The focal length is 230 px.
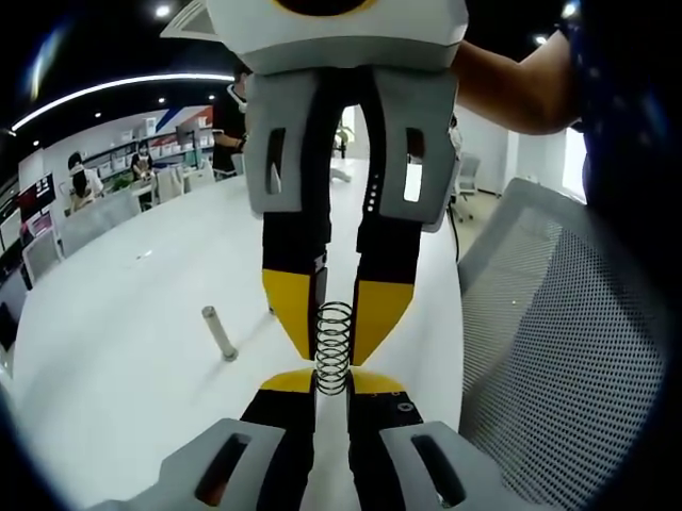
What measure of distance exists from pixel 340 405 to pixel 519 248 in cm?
27.3

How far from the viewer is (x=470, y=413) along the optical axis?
0.18 meters

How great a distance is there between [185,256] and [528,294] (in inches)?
20.79

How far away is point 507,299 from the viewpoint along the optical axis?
0.712 ft

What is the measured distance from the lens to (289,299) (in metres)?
0.09

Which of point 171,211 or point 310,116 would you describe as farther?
point 171,211

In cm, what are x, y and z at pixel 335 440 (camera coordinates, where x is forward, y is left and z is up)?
(12.0, 0.2, -12.0)

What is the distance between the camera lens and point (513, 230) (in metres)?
0.24

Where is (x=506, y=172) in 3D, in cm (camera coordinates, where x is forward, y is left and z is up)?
(366.5, -374.3, 202.4)

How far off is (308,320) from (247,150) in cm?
7.2

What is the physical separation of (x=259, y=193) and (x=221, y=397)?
162 millimetres

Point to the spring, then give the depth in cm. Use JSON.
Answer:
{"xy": [335, 347], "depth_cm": 9.5}

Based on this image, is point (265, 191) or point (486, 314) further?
point (486, 314)

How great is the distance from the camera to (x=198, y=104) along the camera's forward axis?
312.0cm

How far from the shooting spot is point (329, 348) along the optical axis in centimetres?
9.6

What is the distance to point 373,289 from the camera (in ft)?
0.26

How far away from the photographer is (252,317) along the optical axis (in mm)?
226
